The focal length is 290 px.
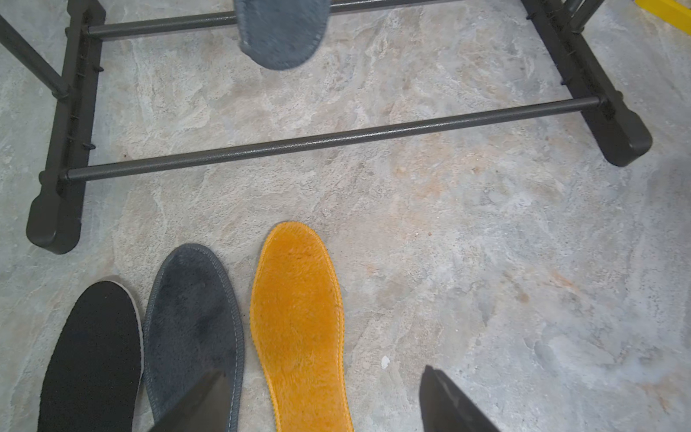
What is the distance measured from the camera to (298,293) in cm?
25.1

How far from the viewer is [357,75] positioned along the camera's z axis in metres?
0.347

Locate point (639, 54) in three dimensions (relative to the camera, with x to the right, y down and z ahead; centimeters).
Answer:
(36.5, -19.0, 39.0)

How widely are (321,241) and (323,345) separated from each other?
83 mm

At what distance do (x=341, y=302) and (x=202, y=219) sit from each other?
0.500 ft

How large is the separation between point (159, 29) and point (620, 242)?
1.800ft

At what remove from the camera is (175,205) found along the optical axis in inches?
10.79

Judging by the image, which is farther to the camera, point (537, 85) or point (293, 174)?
point (537, 85)

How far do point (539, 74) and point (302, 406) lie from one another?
0.424m

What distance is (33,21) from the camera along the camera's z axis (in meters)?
0.340

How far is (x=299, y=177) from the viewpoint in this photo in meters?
0.296

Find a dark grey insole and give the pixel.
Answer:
(281, 6)

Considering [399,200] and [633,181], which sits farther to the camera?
[633,181]

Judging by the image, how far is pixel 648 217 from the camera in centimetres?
31.2

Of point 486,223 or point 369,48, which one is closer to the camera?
point 486,223

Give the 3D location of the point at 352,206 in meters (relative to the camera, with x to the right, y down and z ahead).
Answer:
(0.005, -0.008, 0.290)

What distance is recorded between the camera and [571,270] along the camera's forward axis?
285 mm

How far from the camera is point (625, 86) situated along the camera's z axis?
36.9 cm
